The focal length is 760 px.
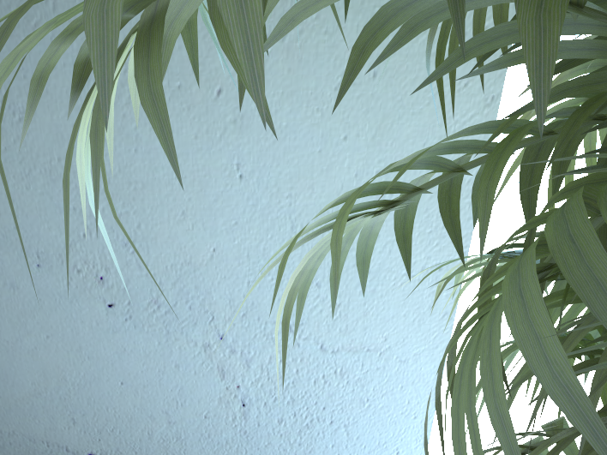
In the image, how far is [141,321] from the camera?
156cm

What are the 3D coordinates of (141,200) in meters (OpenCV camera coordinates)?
(-0.30, -0.05, 1.40)

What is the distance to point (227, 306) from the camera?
1550 millimetres

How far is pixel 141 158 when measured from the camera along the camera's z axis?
1.35 m

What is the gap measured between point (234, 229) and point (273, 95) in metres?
0.28

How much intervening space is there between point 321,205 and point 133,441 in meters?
0.78

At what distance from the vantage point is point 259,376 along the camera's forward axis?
1.67 meters

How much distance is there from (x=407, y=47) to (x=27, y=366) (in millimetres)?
1034

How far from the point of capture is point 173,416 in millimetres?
1726

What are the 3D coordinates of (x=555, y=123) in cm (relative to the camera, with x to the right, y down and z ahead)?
(14, -6, 41)

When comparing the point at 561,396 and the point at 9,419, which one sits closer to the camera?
the point at 561,396

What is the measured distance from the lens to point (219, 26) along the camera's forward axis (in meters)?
0.25

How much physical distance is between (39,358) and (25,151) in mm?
506

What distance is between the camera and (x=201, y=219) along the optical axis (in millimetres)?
1427

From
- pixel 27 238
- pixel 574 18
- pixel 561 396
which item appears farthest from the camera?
pixel 27 238

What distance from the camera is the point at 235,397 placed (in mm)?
1700

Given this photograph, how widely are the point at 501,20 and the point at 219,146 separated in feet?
2.81

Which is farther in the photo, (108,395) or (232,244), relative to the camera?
(108,395)

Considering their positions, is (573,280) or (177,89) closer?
(573,280)

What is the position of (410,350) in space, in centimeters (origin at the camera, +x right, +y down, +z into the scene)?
(23, 27, 164)

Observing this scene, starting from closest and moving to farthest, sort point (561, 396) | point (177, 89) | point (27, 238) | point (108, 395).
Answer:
point (561, 396), point (177, 89), point (27, 238), point (108, 395)

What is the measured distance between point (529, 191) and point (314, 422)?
4.57 ft

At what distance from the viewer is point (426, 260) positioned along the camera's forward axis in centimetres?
151
